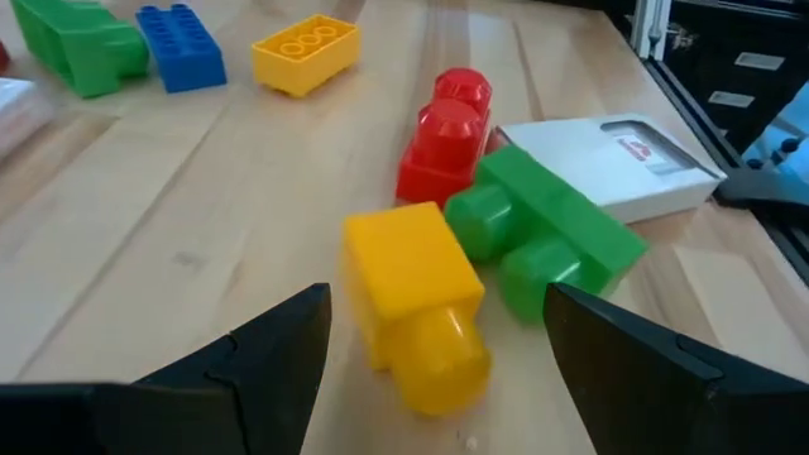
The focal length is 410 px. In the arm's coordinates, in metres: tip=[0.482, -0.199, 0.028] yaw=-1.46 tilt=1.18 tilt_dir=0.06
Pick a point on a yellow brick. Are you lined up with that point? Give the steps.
Yellow brick: pixel (411, 303)
Going straight down, the gripper lands at: (444, 302)
Gap right in the image ≈ -0.009 m
Gap up in the image ≈ -0.001 m
Image right, in the arm's axes = (cos(yaw), sin(yaw)) = (cos(-1.46), sin(-1.46)) = (0.111, -0.994)
Image up, in the arm's axes = (-sin(yaw), cos(yaw)) = (0.994, 0.111)
Move = gap right × image right + gap up × image up = -0.009 × (0.111, -0.994) + (-0.001) × (0.994, 0.111) = (-0.002, 0.009) m
New position = tip + move = (0.482, -0.199) + (-0.002, 0.009) = (0.480, -0.190) m
Length of the move = √((-0.002)² + 0.009²) = 0.009 m
Lined up (within 0.02 m)? 0.009 < 0.02, so yes
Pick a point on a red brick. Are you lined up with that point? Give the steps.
Red brick: pixel (441, 133)
Going straight down, the gripper lands at: (444, 302)
Gap right in the image ≈ 0.002 m
Gap up in the image ≈ 0.075 m
Image right, in the arm's axes = (cos(yaw), sin(yaw)) = (cos(-1.46), sin(-1.46)) = (0.111, -0.994)
Image up, in the arm's axes = (-sin(yaw), cos(yaw)) = (0.994, 0.111)
Move = gap right × image right + gap up × image up = 0.002 × (0.111, -0.994) + 0.075 × (0.994, 0.111) = (0.075, 0.006) m
New position = tip + move = (0.482, -0.199) + (0.075, 0.006) = (0.557, -0.193) m
Length of the move = √(0.075² + 0.006²) = 0.075 m
Lined up (within 0.02 m)? 0.075 ≥ 0.02, so no
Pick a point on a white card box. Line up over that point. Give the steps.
White card box: pixel (607, 164)
Going straight down, the gripper lands at: (444, 302)
Gap right in the image ≈ 0.080 m
Gap up in the image ≈ 0.086 m
Image right, in the arm's axes = (cos(yaw), sin(yaw)) = (cos(-1.46), sin(-1.46)) = (0.111, -0.994)
Image up, in the arm's axes = (-sin(yaw), cos(yaw)) = (0.994, 0.111)
Move = gap right × image right + gap up × image up = 0.080 × (0.111, -0.994) + 0.086 × (0.994, 0.111) = (0.094, -0.070) m
New position = tip + move = (0.482, -0.199) + (0.094, -0.070) = (0.576, -0.269) m
Length of the move = √(0.094² + (-0.070)²) = 0.117 m
Lined up before the move (within 0.02 m)? 0.117 ≥ 0.02, so no
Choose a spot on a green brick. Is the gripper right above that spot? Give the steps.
Green brick: pixel (544, 234)
Going straight down, the gripper lands at: (444, 302)
Gap right in the image ≈ 0.037 m
Gap up in the image ≈ 0.033 m
Image right, in the arm's axes = (cos(yaw), sin(yaw)) = (cos(-1.46), sin(-1.46)) = (0.111, -0.994)
Image up, in the arm's axes = (-sin(yaw), cos(yaw)) = (0.994, 0.111)
Move = gap right × image right + gap up × image up = 0.037 × (0.111, -0.994) + 0.033 × (0.994, 0.111) = (0.037, -0.033) m
New position = tip + move = (0.482, -0.199) + (0.037, -0.033) = (0.519, -0.232) m
Length of the move = √(0.037² + (-0.033)²) = 0.050 m
Lined up (within 0.02 m)? 0.050 ≥ 0.02, so no
